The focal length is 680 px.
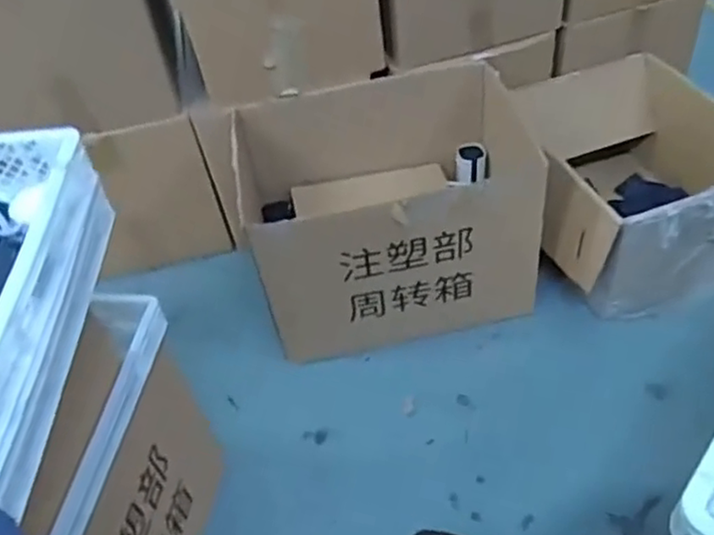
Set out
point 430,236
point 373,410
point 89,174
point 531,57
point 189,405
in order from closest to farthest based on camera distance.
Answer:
1. point 89,174
2. point 189,405
3. point 430,236
4. point 373,410
5. point 531,57

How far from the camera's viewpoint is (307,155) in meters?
1.505

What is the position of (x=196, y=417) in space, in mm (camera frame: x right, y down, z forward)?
(-260, 244, 1106)

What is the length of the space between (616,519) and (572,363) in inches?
11.86

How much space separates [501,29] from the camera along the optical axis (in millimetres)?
1419

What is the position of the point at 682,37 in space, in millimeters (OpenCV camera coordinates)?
(751, -531, 1545)

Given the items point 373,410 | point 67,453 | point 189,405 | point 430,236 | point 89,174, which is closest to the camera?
point 89,174

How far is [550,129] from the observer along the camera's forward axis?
1.578 metres

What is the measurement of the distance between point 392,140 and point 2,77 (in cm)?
79.1

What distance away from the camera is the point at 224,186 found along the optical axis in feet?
5.006

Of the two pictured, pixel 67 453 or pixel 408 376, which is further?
pixel 408 376

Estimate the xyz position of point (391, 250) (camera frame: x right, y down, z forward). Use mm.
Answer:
(64, -30, 1235)

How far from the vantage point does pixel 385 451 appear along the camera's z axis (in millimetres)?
1283

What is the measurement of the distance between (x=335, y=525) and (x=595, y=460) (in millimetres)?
470

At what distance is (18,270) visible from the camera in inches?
20.68

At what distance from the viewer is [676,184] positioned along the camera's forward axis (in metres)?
1.510

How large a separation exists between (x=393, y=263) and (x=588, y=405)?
45.1 centimetres

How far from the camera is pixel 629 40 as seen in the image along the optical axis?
5.021ft

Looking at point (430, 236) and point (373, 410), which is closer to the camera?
point (430, 236)

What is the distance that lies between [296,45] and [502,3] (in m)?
0.431

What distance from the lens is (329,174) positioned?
5.065 ft

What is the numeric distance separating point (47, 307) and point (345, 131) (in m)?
1.009
